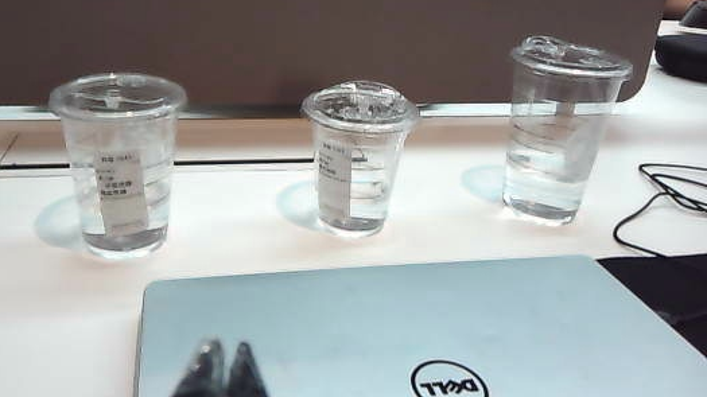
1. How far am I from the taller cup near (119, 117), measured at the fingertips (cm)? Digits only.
34
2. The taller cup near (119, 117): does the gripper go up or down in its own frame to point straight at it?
down
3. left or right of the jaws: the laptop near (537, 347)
right
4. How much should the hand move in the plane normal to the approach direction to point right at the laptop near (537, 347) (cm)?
right 16, down 22
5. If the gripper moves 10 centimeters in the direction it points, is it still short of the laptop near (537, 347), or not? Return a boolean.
True
